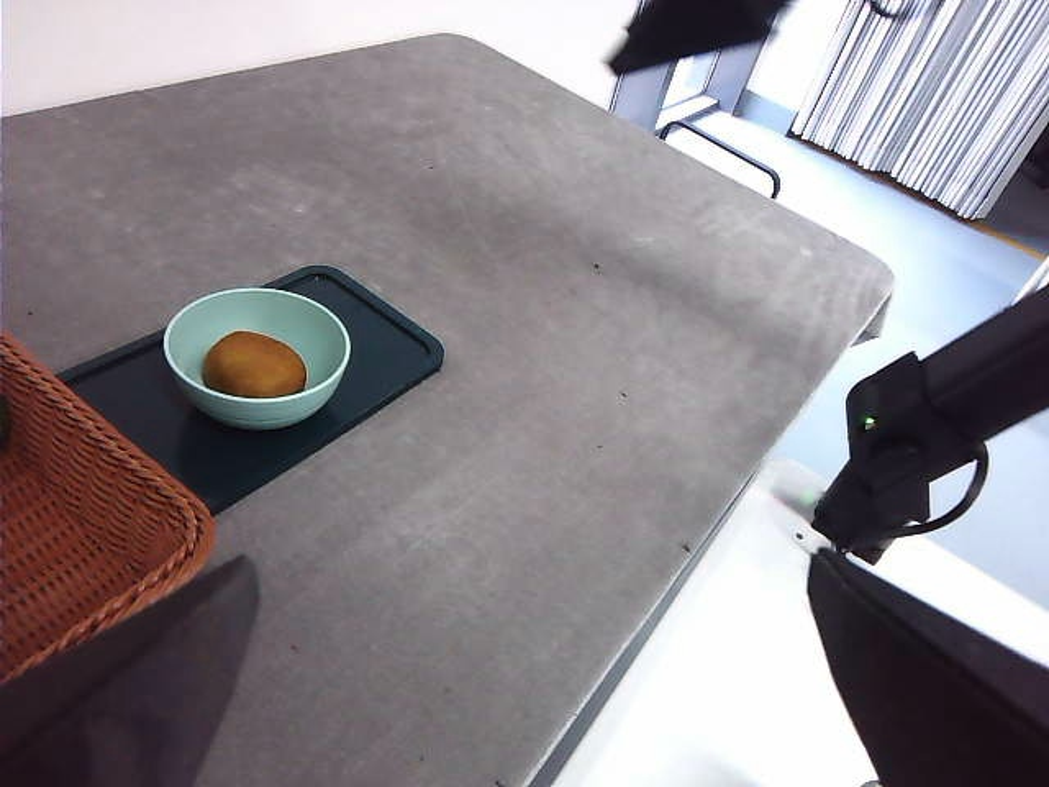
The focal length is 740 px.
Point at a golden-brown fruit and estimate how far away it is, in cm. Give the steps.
Position in the image: (256, 364)
Edges: (204, 364), (304, 364)
Apparent size = 304 - 204 = 100 px
Real size ~ 6.8 cm
Distance = focal length * real size / apparent size = 740 * 6.8 / 100 = 50.3 cm
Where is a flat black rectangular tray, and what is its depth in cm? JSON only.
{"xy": [385, 354], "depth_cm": 62.5}
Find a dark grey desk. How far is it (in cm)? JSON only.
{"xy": [541, 297], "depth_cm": 74.0}
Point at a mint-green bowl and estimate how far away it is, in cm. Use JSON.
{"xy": [263, 412], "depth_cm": 49.6}
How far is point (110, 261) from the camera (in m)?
0.63
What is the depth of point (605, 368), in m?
0.68
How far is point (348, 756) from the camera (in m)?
0.40
